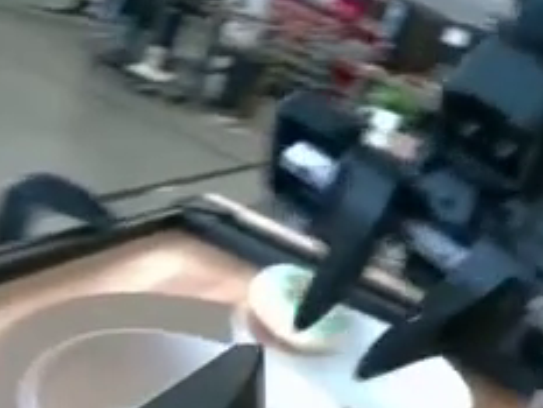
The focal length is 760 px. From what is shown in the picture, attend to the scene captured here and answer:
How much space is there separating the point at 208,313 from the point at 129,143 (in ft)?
13.924

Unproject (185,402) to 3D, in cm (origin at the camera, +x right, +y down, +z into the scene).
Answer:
(-0.9, 2.2, 8.4)

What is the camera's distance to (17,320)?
526mm

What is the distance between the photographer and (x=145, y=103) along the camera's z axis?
5.514 metres

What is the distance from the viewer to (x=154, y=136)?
5173 millimetres

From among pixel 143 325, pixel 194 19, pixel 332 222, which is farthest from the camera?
pixel 194 19

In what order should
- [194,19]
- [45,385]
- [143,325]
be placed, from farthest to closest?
[194,19] → [143,325] → [45,385]

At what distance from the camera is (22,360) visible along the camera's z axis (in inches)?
18.88

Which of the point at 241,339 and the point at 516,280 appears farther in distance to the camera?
the point at 241,339

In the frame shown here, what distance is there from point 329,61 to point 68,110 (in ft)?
5.631

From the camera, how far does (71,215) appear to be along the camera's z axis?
69.2 cm

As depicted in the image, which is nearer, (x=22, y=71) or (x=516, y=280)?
(x=516, y=280)

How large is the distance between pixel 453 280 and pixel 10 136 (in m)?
4.101

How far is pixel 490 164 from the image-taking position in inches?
12.72

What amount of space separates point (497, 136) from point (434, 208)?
0.045 metres

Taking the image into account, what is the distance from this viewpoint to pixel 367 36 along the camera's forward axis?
16.583 feet

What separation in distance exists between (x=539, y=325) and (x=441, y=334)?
5.3 cm

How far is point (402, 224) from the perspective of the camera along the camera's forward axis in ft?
1.134

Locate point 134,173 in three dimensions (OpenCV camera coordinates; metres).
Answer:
(-0.731, -0.158, 4.237)

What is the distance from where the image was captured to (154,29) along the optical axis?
17.950ft

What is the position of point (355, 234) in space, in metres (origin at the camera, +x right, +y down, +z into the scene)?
(0.037, 0.013, 0.327)

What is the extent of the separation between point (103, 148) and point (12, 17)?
1.803 meters

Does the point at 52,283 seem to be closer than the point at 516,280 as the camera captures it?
No
